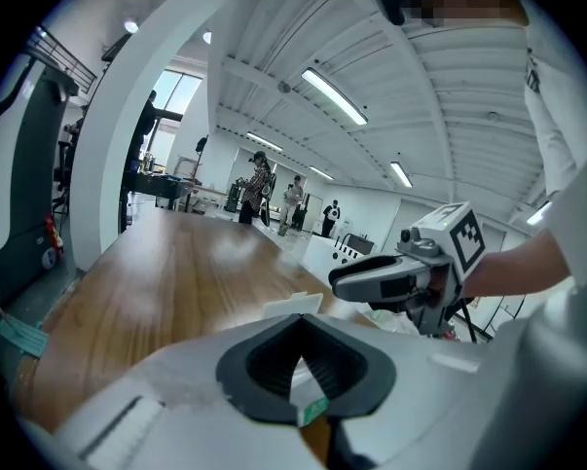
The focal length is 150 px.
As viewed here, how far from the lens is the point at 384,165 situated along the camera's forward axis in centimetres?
335.2

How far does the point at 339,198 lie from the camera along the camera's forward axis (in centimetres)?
496.6

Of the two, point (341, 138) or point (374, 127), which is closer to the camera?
point (374, 127)

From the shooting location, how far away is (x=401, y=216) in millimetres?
3890

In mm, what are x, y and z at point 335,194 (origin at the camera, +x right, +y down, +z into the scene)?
(1471, -1447, 4982)

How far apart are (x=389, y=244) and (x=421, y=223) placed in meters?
4.796

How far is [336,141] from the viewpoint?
3.284 m

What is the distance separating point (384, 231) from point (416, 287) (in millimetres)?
4753

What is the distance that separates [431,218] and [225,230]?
727mm

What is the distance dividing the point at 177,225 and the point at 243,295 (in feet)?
1.507

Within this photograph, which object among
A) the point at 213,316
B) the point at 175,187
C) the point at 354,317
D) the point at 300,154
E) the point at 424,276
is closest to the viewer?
the point at 424,276

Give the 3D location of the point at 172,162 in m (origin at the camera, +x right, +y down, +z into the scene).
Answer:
(-4.463, -2.687, 4.264)

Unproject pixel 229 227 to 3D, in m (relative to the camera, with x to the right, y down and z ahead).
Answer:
(-0.337, -0.042, 0.738)

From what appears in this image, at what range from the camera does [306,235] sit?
15.974 ft

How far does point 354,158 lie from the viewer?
3711 millimetres

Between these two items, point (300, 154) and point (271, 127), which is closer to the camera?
point (271, 127)

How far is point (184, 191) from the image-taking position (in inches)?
51.79

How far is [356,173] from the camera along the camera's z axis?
451.5 cm

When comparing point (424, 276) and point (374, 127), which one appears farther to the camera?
point (374, 127)

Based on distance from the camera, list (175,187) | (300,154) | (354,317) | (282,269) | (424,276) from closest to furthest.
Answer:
1. (424,276)
2. (354,317)
3. (282,269)
4. (175,187)
5. (300,154)

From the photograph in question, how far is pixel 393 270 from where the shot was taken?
0.136 m

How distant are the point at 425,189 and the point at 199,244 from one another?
5.085 m

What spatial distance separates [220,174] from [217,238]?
553.5 cm
